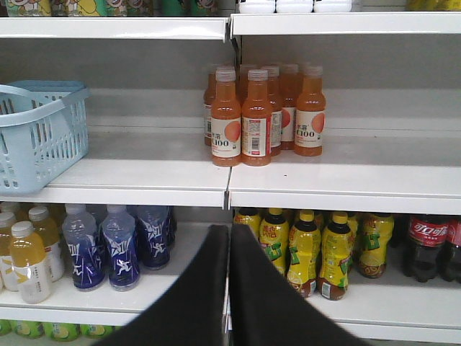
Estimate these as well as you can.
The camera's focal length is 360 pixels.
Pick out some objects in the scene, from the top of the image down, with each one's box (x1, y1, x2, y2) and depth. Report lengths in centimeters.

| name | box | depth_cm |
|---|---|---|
| orange juice bottle | [279, 64, 299, 150] | 80.9 |
| orange juice bottle | [237, 64, 257, 105] | 74.8 |
| orange juice bottle | [294, 66, 326, 156] | 78.5 |
| orange juice bottle | [261, 66, 282, 156] | 76.5 |
| orange juice bottle | [211, 68, 241, 167] | 72.2 |
| orange juice bottle | [242, 69, 272, 166] | 72.4 |
| light blue plastic basket | [0, 81, 89, 195] | 64.6 |
| yellow bottle | [29, 206, 65, 282] | 81.0 |
| yellow bottle | [259, 208, 289, 276] | 78.9 |
| yellow bottle | [287, 210, 321, 298] | 76.1 |
| dark cola bottle | [403, 214, 449, 283] | 80.8 |
| dark cola bottle | [438, 216, 461, 283] | 83.0 |
| green can | [10, 320, 44, 339] | 97.4 |
| green can | [42, 322, 80, 342] | 95.6 |
| green can | [80, 324, 114, 339] | 94.9 |

